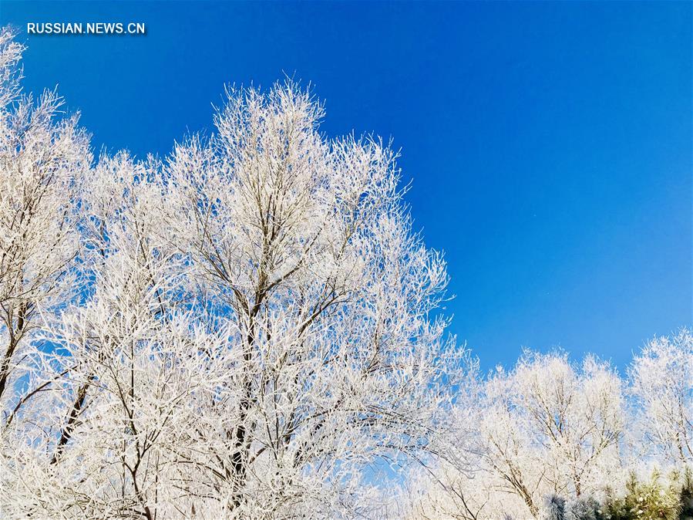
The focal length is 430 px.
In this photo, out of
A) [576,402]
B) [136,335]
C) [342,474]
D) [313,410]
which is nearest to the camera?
[136,335]

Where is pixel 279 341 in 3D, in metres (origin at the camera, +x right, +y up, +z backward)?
(-0.81, -0.98, -5.22)

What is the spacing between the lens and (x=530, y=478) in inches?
548

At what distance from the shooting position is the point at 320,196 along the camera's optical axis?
7180mm

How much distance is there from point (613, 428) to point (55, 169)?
19597 mm

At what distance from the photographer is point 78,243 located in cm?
776

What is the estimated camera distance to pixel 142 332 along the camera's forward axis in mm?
3432

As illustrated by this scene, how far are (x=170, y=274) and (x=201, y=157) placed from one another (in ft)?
9.23

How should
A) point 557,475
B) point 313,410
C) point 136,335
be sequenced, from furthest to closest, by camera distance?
point 557,475 → point 313,410 → point 136,335

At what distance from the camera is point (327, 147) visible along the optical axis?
737cm

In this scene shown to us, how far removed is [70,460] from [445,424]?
4806 mm

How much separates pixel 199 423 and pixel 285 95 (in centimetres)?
513

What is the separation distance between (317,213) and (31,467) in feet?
15.5

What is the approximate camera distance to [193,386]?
12.0 ft

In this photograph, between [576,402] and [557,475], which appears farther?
[576,402]

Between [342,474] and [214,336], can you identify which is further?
[342,474]

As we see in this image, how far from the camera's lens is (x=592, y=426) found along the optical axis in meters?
16.7

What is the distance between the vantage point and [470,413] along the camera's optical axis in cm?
1077

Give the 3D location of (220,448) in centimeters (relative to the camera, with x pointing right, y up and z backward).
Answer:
(-135, -203, -466)

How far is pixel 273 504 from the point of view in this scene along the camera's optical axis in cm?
452

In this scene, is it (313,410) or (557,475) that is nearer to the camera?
(313,410)

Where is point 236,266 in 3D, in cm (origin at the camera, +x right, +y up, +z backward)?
(-180, -11, -706)

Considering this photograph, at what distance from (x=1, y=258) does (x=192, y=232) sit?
2.42 meters
